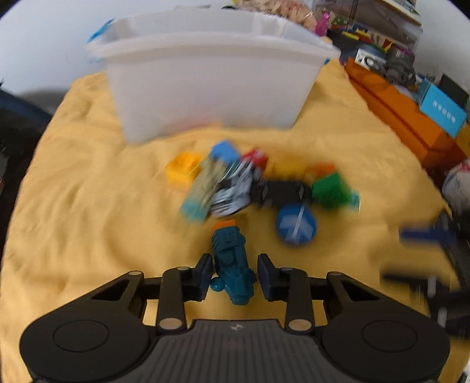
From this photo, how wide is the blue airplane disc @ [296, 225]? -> around 1.4in
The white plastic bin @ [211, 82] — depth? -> around 7.7in
